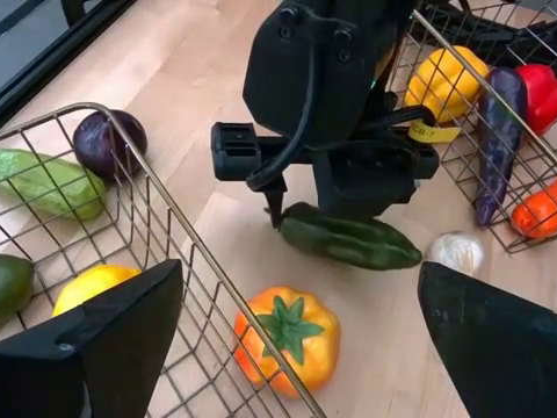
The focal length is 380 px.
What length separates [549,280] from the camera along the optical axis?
39.4 cm

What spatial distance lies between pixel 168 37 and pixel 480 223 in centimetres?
46.1

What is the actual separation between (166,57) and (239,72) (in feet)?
0.332

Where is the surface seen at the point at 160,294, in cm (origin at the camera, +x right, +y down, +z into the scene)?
(-2.8, 2.0, 8.8)

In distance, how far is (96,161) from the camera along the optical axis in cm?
34.7

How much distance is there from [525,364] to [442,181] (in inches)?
15.73

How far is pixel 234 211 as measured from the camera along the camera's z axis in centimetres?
38.6

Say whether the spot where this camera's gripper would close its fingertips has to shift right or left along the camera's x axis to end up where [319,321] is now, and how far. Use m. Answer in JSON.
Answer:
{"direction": "right", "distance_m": 0.026}

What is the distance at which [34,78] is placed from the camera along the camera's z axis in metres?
0.428

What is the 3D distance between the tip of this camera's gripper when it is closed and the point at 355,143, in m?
0.165

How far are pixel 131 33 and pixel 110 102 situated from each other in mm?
138

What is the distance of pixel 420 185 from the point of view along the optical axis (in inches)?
17.19

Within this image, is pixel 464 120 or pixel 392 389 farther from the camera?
pixel 464 120

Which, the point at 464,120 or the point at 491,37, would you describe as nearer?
the point at 464,120

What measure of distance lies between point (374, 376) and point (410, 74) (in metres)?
0.402

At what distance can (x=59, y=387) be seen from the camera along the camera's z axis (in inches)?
2.40

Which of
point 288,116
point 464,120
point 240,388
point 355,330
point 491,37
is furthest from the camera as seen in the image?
point 491,37

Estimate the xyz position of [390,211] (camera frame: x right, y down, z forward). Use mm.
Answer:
(120, 3, 411)

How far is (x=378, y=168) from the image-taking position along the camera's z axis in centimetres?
25.9

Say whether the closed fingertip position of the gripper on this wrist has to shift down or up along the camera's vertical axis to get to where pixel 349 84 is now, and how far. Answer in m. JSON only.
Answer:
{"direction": "up", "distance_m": 0.080}

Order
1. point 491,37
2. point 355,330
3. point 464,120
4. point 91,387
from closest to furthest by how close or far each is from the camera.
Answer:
1. point 91,387
2. point 355,330
3. point 464,120
4. point 491,37

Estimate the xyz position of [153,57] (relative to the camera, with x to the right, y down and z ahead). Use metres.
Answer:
(-0.168, -0.203, 0.495)

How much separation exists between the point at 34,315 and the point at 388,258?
0.300 metres

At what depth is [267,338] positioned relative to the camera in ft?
0.648

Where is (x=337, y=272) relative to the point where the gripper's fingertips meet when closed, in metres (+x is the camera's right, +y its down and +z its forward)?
(0.052, 0.041, 0.255)

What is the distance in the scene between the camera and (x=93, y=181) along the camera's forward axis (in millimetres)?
333

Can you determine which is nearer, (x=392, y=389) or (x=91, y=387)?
(x=91, y=387)
